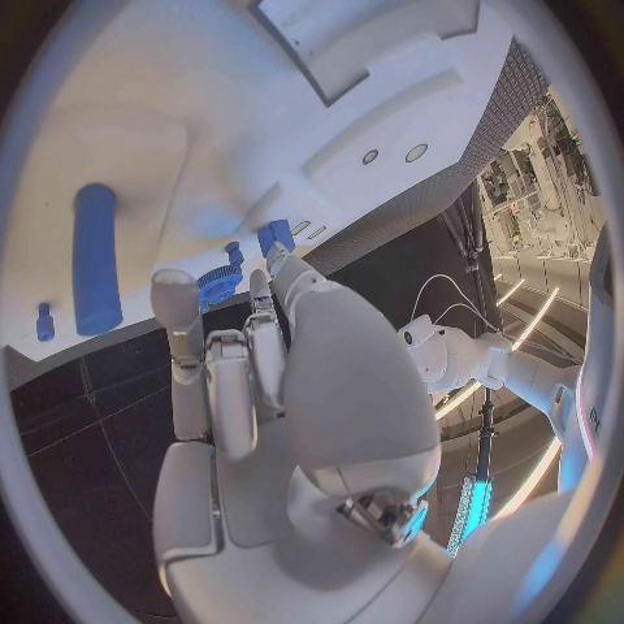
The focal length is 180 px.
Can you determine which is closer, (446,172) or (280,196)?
(280,196)

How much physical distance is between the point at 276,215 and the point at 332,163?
0.053 meters

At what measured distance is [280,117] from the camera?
0.061 m

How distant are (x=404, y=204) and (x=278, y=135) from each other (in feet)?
0.902

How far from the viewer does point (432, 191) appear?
0.237 meters

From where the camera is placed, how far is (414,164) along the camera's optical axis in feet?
0.409

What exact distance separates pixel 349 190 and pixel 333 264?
0.394 m

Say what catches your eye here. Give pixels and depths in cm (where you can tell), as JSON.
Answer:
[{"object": "long blue cylinder", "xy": [94, 255]}, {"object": "gear", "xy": [221, 276], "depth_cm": 17.8}]

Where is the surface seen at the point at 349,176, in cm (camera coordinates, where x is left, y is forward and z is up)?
(-3.2, 11.4, 8.2)

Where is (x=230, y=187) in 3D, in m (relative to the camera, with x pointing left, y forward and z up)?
(0.045, 0.088, 0.059)

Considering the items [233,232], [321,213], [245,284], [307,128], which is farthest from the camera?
[245,284]

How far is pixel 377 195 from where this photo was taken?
17.5 centimetres

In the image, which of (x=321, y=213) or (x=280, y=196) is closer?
(x=280, y=196)

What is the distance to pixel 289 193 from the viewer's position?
0.364 ft

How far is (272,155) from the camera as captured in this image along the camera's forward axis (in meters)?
0.081

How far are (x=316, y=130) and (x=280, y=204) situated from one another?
50 mm

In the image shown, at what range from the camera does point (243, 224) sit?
0.125 meters

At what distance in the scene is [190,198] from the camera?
7.7 centimetres
